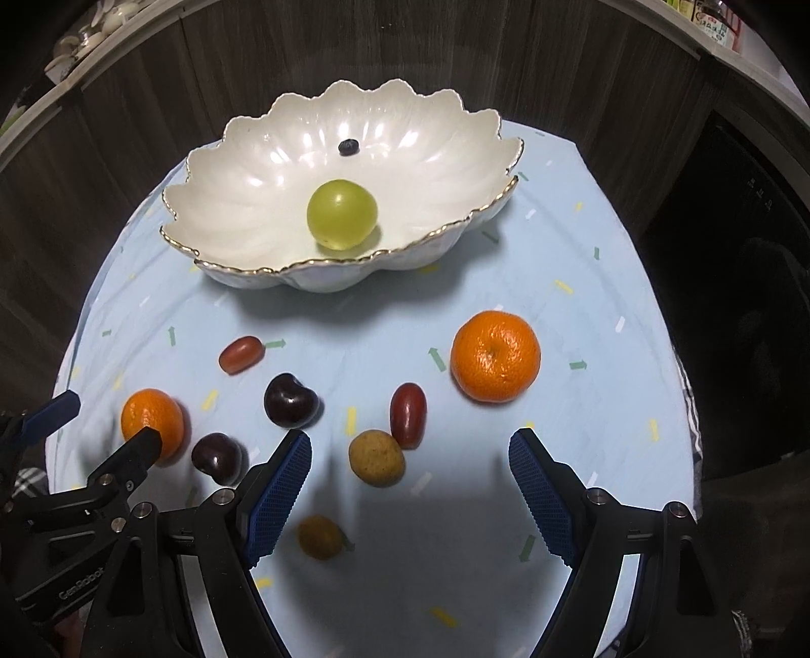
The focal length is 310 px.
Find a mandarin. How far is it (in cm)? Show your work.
Position in the image: (496, 350)
Edges: (495, 311), (495, 402)
Size in the image = 402 - 311 = 91 px
True size ≈ 4.7 cm
Depth = focal length * true size / size in the image = 310 * 4.7 / 91 = 16.0 cm
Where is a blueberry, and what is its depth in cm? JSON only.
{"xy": [347, 147], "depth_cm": 26.5}
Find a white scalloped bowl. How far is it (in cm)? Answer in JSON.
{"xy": [434, 163], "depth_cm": 25.9}
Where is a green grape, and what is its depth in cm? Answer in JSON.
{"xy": [341, 211], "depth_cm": 18.0}
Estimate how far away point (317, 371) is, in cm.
17.9
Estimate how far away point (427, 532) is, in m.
0.138
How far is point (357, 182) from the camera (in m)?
0.254
